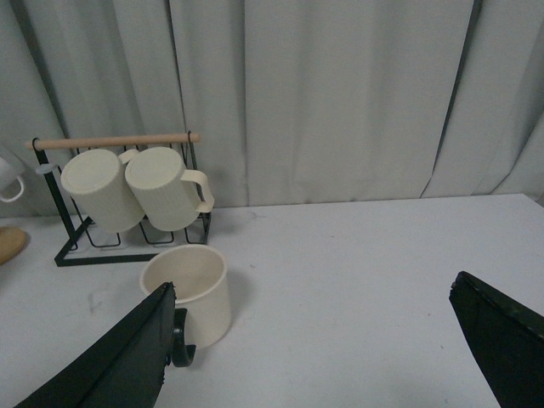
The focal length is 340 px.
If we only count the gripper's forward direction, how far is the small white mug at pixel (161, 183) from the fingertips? ~30.3 centimeters
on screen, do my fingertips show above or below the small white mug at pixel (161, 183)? below
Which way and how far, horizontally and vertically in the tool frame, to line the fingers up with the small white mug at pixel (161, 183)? left by 14.6 centimeters; down by 11.4 centimeters
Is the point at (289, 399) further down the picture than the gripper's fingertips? yes
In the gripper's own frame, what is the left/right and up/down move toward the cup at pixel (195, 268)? left by 10.7 centimeters; down by 21.3 centimeters
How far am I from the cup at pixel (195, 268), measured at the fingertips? ~35.2 centimeters
